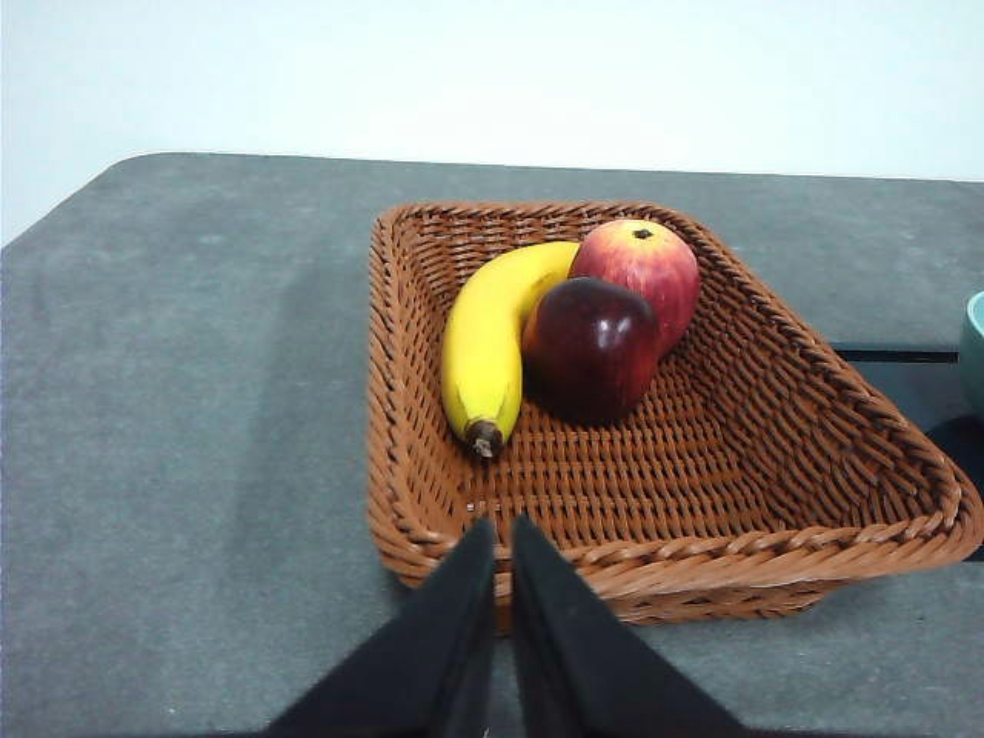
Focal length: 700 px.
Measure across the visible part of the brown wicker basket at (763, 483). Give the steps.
Real size: about 19.6 cm
Edge pixels: (369, 412), (898, 412)
Size in pixels = 898 - 369 = 529 px
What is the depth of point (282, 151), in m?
0.71
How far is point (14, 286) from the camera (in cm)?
44.1
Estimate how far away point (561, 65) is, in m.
0.69
